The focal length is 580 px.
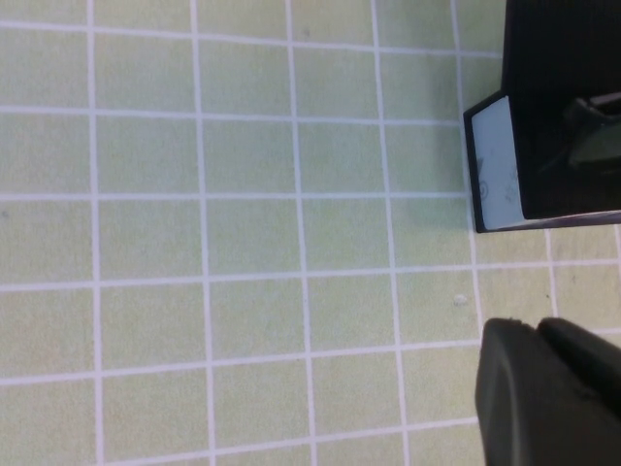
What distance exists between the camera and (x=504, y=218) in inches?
12.04

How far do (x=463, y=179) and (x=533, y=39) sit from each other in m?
0.080

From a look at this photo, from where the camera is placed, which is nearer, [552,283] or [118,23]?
[118,23]

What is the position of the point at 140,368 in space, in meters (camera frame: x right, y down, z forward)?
(-0.077, 0.059, 0.272)

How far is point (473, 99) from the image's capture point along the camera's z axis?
0.340 meters

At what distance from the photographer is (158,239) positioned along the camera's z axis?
28.2 cm

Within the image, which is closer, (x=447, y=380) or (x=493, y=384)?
(x=493, y=384)

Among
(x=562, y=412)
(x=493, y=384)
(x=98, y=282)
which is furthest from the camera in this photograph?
(x=98, y=282)

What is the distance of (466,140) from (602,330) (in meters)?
0.134

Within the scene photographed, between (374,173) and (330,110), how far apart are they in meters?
0.041

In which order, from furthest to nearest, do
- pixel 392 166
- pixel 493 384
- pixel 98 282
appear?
pixel 392 166 → pixel 98 282 → pixel 493 384

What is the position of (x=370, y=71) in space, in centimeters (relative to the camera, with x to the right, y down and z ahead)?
(3.5, -9.4, 32.5)

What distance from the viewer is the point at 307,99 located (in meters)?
0.313

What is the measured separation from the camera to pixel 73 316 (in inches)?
10.53

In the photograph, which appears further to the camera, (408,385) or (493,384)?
(408,385)

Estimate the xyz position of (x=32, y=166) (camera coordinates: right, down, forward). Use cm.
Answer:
(-12.6, -3.5, 27.2)

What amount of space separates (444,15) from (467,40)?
0.020 meters

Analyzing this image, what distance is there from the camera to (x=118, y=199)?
0.919 ft

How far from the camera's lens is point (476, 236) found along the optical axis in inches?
12.88

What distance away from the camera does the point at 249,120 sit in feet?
0.993

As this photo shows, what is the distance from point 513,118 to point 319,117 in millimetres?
98

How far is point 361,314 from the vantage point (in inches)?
11.94

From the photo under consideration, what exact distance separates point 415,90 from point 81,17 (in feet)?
0.585
